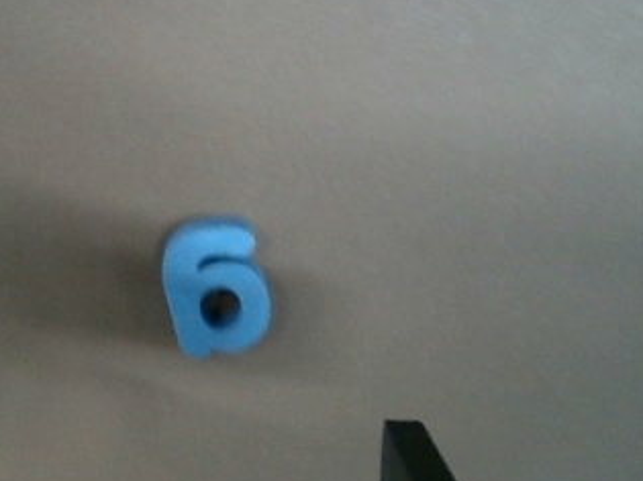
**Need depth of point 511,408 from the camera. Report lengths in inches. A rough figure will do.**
9

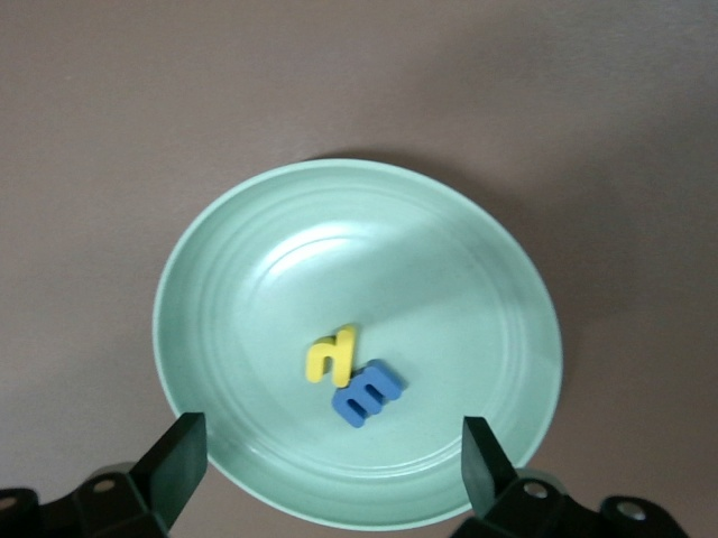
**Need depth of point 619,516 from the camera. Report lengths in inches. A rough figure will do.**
4

